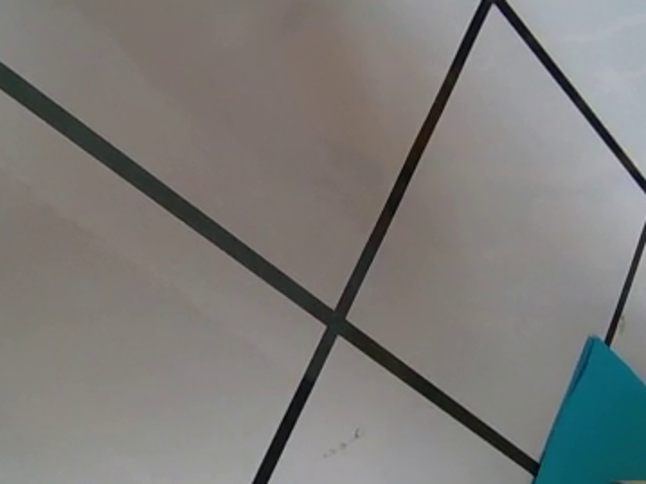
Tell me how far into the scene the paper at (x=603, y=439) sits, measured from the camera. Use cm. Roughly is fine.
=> About 23 centimeters
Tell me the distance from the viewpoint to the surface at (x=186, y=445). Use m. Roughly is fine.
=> About 0.14 meters
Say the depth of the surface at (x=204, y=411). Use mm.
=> About 141 millimeters
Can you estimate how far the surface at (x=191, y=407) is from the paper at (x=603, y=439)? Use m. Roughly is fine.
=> About 0.15 meters
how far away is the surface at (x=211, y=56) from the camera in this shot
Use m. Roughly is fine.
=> About 0.14 meters
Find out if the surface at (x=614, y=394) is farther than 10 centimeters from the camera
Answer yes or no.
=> Yes
